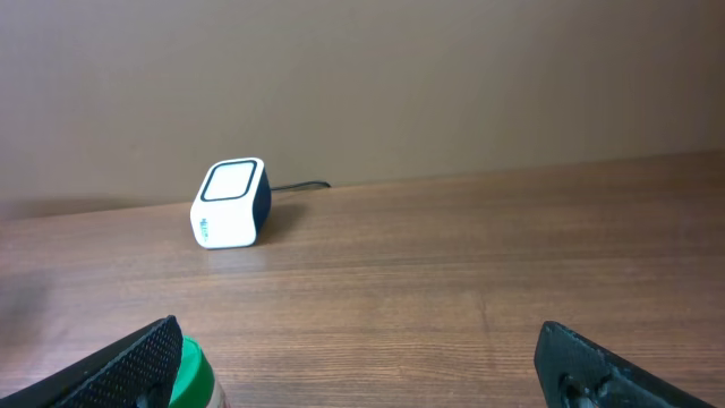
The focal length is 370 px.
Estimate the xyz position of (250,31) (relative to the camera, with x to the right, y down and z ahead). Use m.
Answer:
(-0.160, -0.253, 0.540)

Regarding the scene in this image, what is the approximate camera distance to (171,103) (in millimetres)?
602

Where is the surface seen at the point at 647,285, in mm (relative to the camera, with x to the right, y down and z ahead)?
(270, 77, 341)

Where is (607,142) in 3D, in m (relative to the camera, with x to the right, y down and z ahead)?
(0.392, -0.095, 0.575)

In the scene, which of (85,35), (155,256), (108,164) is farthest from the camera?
(108,164)

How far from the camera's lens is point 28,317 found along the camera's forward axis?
0.43 meters

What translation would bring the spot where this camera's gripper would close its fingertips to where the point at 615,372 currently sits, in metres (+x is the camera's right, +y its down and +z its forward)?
(0.047, -0.004, -0.028)

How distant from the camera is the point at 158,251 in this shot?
529mm

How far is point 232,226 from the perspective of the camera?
0.49m

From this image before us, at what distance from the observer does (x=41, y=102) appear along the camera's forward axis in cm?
61.7

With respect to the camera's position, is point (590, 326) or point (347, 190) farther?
point (347, 190)

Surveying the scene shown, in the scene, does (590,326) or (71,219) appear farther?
(71,219)

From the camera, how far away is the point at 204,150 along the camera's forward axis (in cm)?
63.7

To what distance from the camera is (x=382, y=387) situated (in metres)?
0.29

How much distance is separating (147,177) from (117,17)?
26.4cm

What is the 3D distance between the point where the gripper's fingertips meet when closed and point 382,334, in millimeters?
254

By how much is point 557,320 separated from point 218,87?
55.8 centimetres

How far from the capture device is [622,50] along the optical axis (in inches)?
20.22

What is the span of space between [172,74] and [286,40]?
19.4 cm

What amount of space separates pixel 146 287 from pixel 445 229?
38.3 cm

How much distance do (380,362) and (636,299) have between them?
237 mm

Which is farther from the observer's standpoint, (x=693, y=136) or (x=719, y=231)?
(x=693, y=136)

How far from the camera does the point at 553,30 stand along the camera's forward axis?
50.8cm

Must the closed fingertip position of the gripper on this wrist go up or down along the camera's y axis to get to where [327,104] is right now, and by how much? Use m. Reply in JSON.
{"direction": "up", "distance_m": 0.190}

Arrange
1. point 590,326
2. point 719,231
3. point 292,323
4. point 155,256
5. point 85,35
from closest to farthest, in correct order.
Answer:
point 590,326 < point 292,323 < point 719,231 < point 155,256 < point 85,35

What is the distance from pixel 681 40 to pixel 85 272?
0.89 meters

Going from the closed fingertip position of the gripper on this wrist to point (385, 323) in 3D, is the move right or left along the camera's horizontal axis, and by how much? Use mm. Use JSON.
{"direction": "right", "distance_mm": 25}
